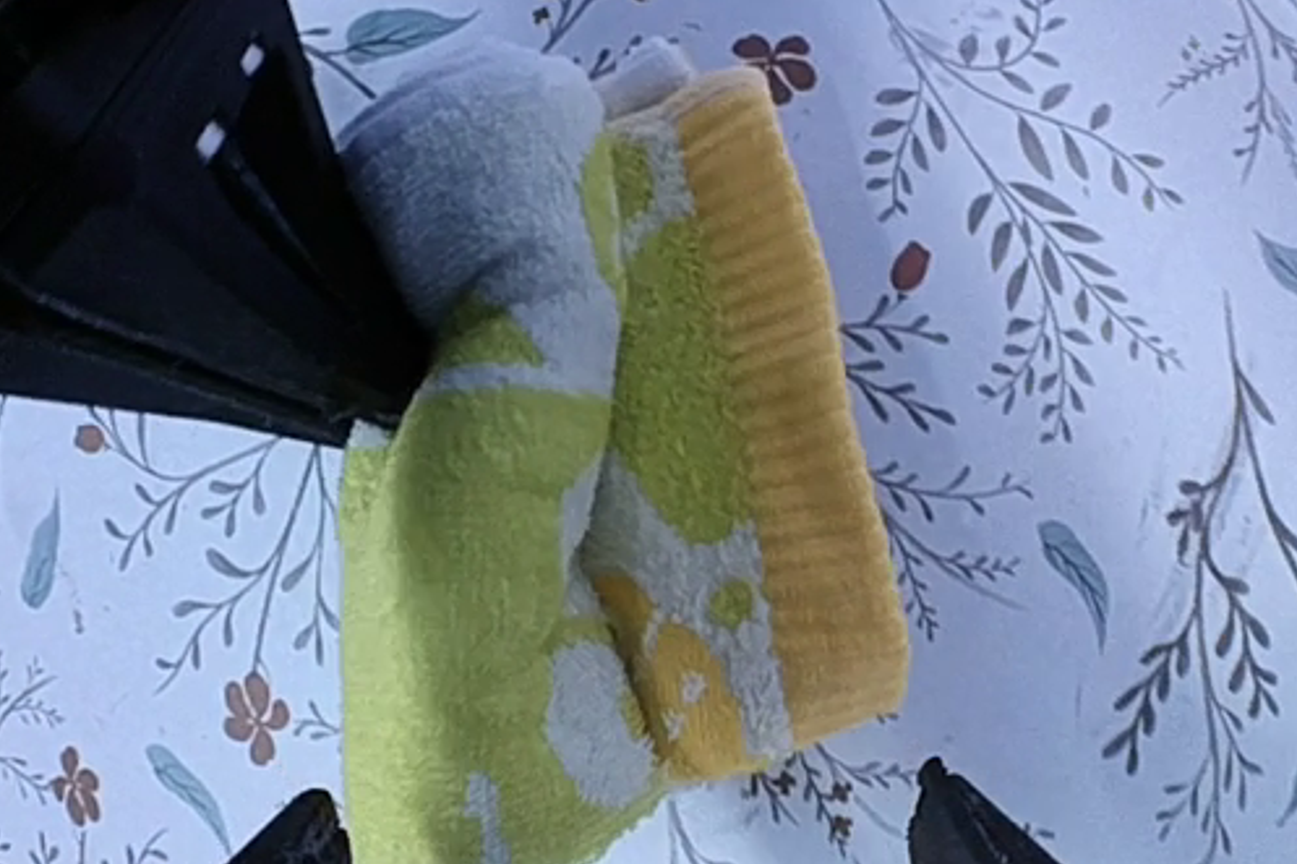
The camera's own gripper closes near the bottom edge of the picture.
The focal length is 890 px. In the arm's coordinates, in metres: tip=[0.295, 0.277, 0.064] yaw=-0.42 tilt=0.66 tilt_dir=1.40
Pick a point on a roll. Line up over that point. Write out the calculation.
Roll: at (564, 567)
Spot straight below the gripper: (666, 775)
Error right in the image: about -0.012 m
Error up in the image: about 0.031 m
Image right, in the arm's axes = (cos(yaw), sin(yaw)) = (cos(-0.42), sin(-0.42)) = (0.913, -0.408)
Image up, in the arm's axes = (-sin(yaw), cos(yaw)) = (0.408, 0.913)
Move = error right * image right + error up * image up = -0.012 * (0.913, -0.408) + 0.031 * (0.408, 0.913) = (0.002, 0.033) m
Target = tip + move = (0.295, 0.277) + (0.002, 0.033) = (0.297, 0.310) m
Length of the move = sqrt(0.002^2 + 0.033^2) = 0.033 m
Already lined up (within 0.02 m)? 0.033 >= 0.02, so no
